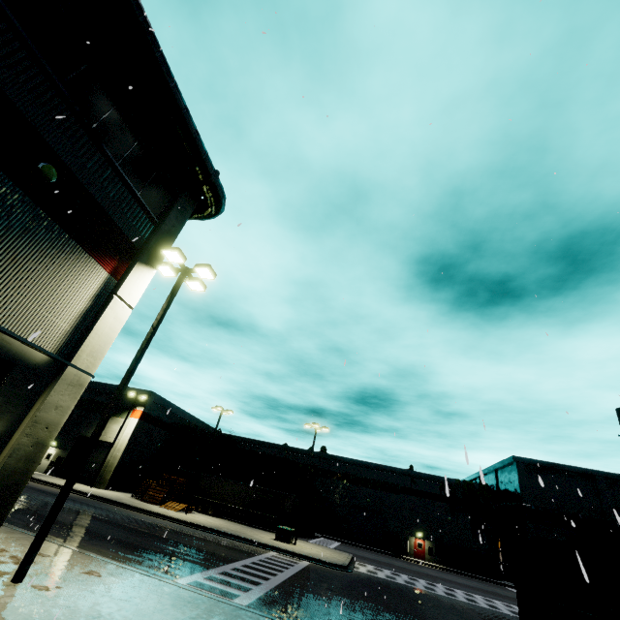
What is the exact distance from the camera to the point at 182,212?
13102 mm

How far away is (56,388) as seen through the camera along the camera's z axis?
863 cm

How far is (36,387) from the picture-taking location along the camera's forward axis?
27.3ft

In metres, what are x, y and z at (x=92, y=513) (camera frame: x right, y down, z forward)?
(-13.93, 13.06, 19.86)

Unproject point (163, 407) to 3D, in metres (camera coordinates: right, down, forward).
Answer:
(-19.50, 12.94, 41.19)

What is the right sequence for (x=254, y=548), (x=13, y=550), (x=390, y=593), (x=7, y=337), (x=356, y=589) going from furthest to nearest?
(x=254, y=548)
(x=390, y=593)
(x=356, y=589)
(x=13, y=550)
(x=7, y=337)

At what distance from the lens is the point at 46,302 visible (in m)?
8.38

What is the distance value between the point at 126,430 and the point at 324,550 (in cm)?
2548

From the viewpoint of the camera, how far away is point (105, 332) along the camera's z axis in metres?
9.97

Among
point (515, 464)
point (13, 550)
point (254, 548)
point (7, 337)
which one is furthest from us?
point (515, 464)

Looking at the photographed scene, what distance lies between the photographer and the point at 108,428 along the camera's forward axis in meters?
37.1

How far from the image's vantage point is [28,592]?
23.2 feet

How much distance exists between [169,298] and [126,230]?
273 cm

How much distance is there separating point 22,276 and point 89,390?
40.8m

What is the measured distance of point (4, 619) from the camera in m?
5.82

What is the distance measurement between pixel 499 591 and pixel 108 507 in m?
38.5

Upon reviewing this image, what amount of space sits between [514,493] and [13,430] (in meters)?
61.0

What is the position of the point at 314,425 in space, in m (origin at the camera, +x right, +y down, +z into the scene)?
(0.43, 11.51, 30.81)

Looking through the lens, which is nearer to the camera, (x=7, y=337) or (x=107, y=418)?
(x=7, y=337)

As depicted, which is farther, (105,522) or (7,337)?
(105,522)

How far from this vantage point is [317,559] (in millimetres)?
21938

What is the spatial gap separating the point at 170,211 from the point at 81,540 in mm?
14580
